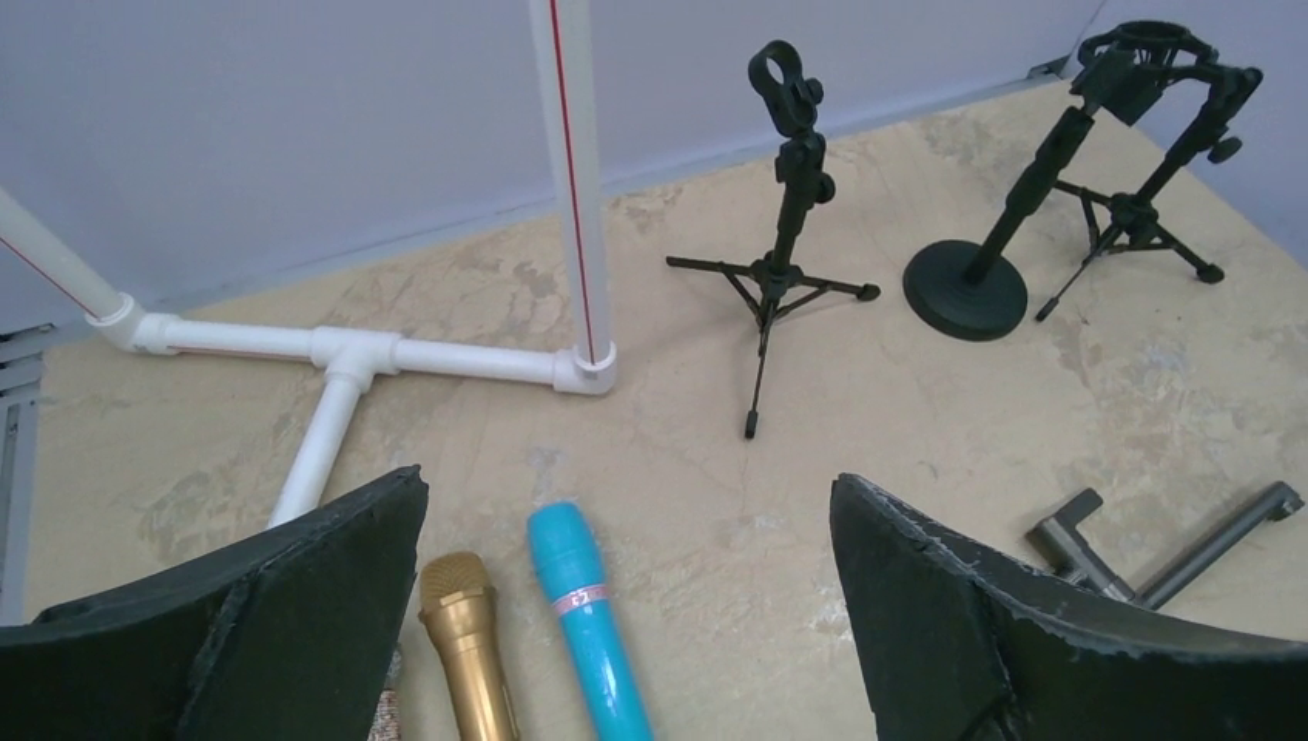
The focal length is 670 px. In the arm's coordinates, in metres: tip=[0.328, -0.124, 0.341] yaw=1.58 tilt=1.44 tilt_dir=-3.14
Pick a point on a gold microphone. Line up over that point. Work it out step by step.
Gold microphone: at (455, 590)
Spot straight below the gripper: (642, 700)
Error right in the image ~ -0.116 m
Error up in the image ~ 0.059 m
Image right, in the arm's axes = (cos(yaw), sin(yaw)) = (cos(1.58), sin(1.58)) = (-0.009, 1.000)
Image up, in the arm's axes = (-sin(yaw), cos(yaw)) = (-1.000, -0.009)
Move = error right * image right + error up * image up = -0.116 * (-0.009, 1.000) + 0.059 * (-1.000, -0.009) = (-0.058, -0.117) m
Target = tip + move = (0.328, -0.124) + (-0.058, -0.117) = (0.270, -0.241) m
Distance to move = sqrt((-0.058)**2 + (-0.117)**2) = 0.131 m
Lined up already (within 0.02 m)? 0.131 >= 0.02, so no
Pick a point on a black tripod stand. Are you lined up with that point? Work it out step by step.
Black tripod stand: at (792, 96)
Spot straight below the gripper: (642, 700)
Error right in the image ~ 0.090 m
Error up in the image ~ 0.309 m
Image right, in the arm's axes = (cos(yaw), sin(yaw)) = (cos(1.58), sin(1.58)) = (-0.009, 1.000)
Image up, in the arm's axes = (-sin(yaw), cos(yaw)) = (-1.000, -0.009)
Move = error right * image right + error up * image up = 0.090 * (-0.009, 1.000) + 0.309 * (-1.000, -0.009) = (-0.310, 0.087) m
Target = tip + move = (0.328, -0.124) + (-0.310, 0.087) = (0.018, -0.037) m
Distance to move = sqrt((-0.310)**2 + 0.087**2) = 0.322 m
Lined up (within 0.02 m)? 0.322 >= 0.02, so no
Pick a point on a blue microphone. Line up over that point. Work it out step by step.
Blue microphone: at (565, 551)
Spot straight below the gripper: (642, 700)
Error right in the image ~ -0.051 m
Error up in the image ~ 0.084 m
Image right, in the arm's axes = (cos(yaw), sin(yaw)) = (cos(1.58), sin(1.58)) = (-0.009, 1.000)
Image up, in the arm's axes = (-sin(yaw), cos(yaw)) = (-1.000, -0.009)
Move = error right * image right + error up * image up = -0.051 * (-0.009, 1.000) + 0.084 * (-1.000, -0.009) = (-0.084, -0.052) m
Target = tip + move = (0.328, -0.124) + (-0.084, -0.052) = (0.244, -0.176) m
Distance to move = sqrt((-0.084)**2 + (-0.052)**2) = 0.099 m
Lined up already (within 0.02 m)? 0.099 >= 0.02, so no
